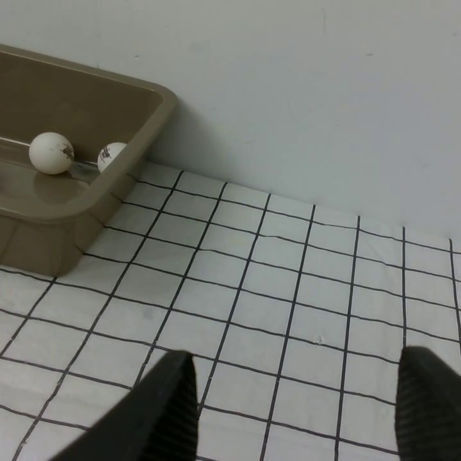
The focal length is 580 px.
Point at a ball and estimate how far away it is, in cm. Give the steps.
Location: (52, 149)
Opposite edges: (51, 132), (51, 173)
Size in the image = 173 - 132 = 41 px
Actual size ≈ 3.8 cm
Distance from the camera = focal length · actual size / size in the image = 580 · 3.8 / 41 = 53.8 cm
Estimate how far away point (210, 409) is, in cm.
39.7
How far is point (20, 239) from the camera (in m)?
0.434
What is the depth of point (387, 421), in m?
0.413
